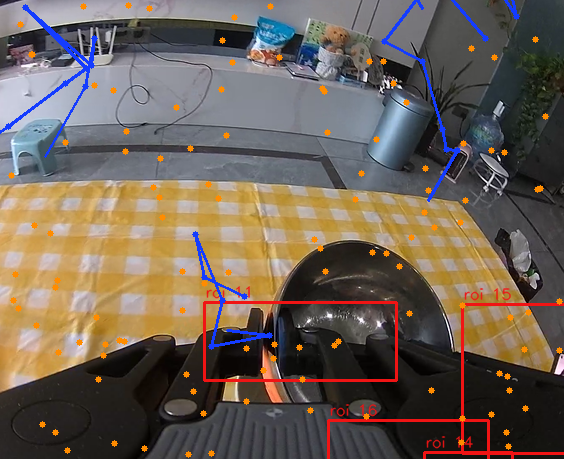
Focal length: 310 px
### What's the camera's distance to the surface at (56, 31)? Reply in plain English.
From where the picture was taken, the surface at (56, 31) is about 104.5 cm away.

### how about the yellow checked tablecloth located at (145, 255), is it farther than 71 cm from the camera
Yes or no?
No.

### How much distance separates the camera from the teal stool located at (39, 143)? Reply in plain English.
From the look of it, the teal stool located at (39, 143) is 88.2 cm from the camera.

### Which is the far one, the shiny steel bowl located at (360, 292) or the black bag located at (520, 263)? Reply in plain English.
For the shiny steel bowl located at (360, 292) versus the black bag located at (520, 263), the deeper object is the black bag.

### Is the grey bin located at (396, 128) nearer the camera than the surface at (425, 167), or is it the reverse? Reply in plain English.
Of the grey bin located at (396, 128) and the surface at (425, 167), the lower depth value goes to the grey bin located at (396, 128).

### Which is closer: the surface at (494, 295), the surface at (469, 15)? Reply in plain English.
Of the surface at (494, 295) and the surface at (469, 15), the lower depth value goes to the surface at (494, 295).

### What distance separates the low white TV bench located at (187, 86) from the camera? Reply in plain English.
In this image, the depth of the low white TV bench located at (187, 86) is roughly 128.4 cm.

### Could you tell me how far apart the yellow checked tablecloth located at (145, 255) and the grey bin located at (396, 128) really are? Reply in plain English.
The grey bin located at (396, 128) lies at a distance from the yellow checked tablecloth located at (145, 255) of about 144.3 cm.

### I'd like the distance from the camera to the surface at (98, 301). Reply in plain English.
In this image, the depth of the surface at (98, 301) is roughly 31.0 cm.

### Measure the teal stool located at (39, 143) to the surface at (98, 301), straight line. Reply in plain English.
As the crow flies, the teal stool located at (39, 143) to the surface at (98, 301) is 99.1 cm.

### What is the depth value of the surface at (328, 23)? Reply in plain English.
The camera is separated from the surface at (328, 23) by 140.3 cm.

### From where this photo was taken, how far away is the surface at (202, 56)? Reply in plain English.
In this image, the depth of the surface at (202, 56) is roughly 136.1 cm.

